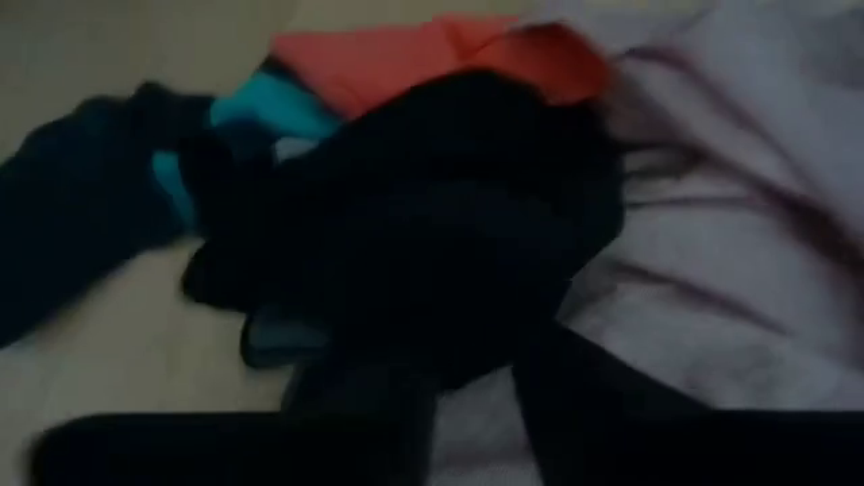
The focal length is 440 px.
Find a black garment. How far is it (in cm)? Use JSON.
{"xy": [85, 209], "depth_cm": 17.2}
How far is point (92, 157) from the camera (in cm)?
17.2
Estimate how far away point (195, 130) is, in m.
0.179
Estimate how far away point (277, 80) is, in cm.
17.1
